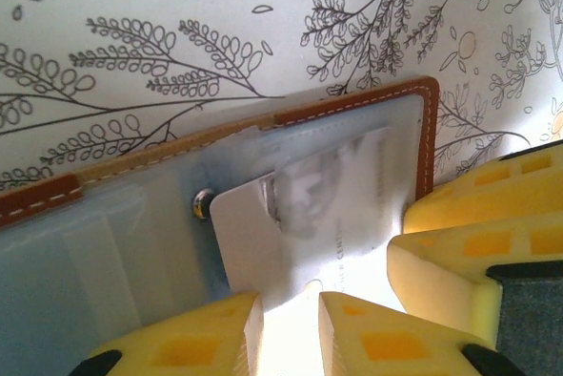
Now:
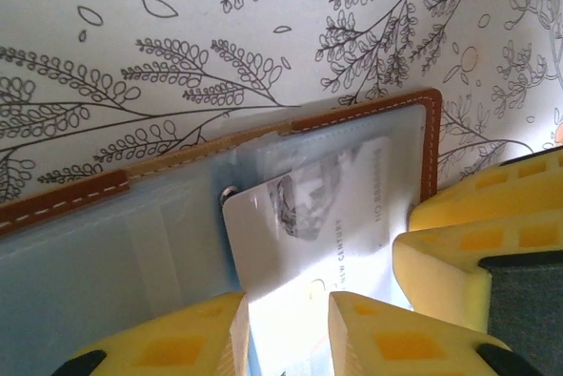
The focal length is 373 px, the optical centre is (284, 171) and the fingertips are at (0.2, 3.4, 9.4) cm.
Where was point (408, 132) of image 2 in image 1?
[404, 124]
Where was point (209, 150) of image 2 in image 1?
[178, 148]
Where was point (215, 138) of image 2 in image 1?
[186, 135]
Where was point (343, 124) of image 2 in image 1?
[332, 117]
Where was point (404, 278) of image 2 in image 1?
[400, 284]
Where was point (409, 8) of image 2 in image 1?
out of view
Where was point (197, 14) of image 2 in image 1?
out of view
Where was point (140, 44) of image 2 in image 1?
[92, 24]
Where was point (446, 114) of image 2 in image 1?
[442, 104]
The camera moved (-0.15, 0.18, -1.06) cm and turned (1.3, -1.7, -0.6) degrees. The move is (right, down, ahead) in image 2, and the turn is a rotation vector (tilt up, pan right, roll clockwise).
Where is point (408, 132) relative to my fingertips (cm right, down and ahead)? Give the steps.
Same point in image 1: (404, 124)
Lens distortion: small
With the camera's turn undone = (404, 124) rotated by (-1.3, 1.7, 0.6) degrees = (416, 133)
Disparity in x = 416 − 408 = 8 px, too small to triangulate
Depth ≈ 11.8 cm
Right of the camera = (x − centre x) × depth ÷ focal length = (408 − 284) × 11.8 ÷ 373 = 3.9 cm
Down from the camera = (y − centre y) × depth ÷ focal length = (132 − 171) × 11.8 ÷ 373 = -1.2 cm
Offset = (right, down, depth) − fingertips = (3.9, -1.2, 11.8) − (0.2, 3.4, 9.4) = (3.7, -4.6, 2.4) cm
Between the fingers? no
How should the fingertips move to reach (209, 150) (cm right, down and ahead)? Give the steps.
Same point in image 1: (178, 148)
Lens distortion: small
With the camera's turn undone = (178, 148) rotated by (-1.3, 1.7, 0.6) degrees = (190, 156)
Disparity in x = 190 − 209 = -19 px
Pixels from centre = 190 − 284 = -94 px
Depth = (focal length × move right − pixels from centre × move ahead) ÷ disparity = (373 × (-0.15) − (-94) × (-1.06)) ÷ (-19) = (-55.95 − 99.64) ÷ (-19) = -155.59 ÷ (-19) = 8.2 cm
Right of the camera = (x − centre x) × depth ÷ focal length = (209 − 284) × 8.2 ÷ 373 = -1.6 cm
Down from the camera = (y − centre y) × depth ÷ focal length = (150 − 171) × 8.2 ÷ 373 = -0.5 cm
Offset = (right, down, depth) − fingertips = (-1.6, -0.5, 8.2) − (0.2, 3.4, 9.4) = (-1.8, -3.9, -1.2) cm
Between the fingers? no
